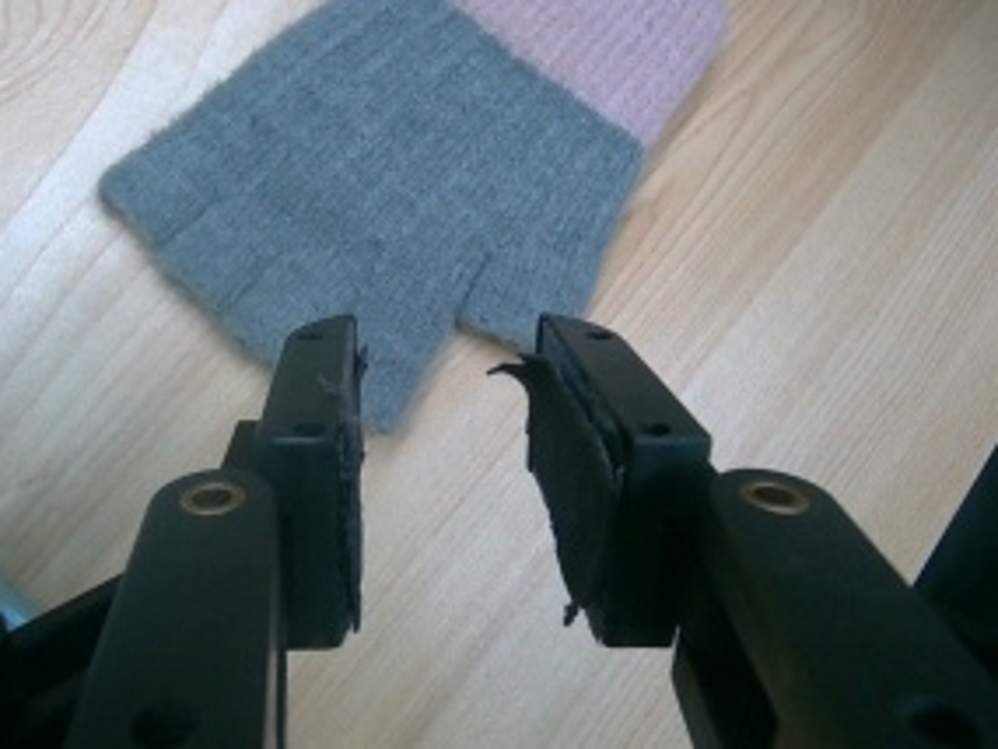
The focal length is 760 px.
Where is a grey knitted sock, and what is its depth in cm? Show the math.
Location: (386, 159)
Endpoints: (265, 49), (519, 338)
Size in pixels = √((519 − 265)² + (338 − 49)²) = 385 px
Physical size ≈ 10.0 cm
Distance = focal length × physical size / size in pixels = 760 × 10.0 / 385 = 19.7 cm
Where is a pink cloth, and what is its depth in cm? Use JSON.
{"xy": [621, 36], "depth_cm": 22.1}
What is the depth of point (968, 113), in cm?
23.9
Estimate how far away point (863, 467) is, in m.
0.21
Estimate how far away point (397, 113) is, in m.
0.20
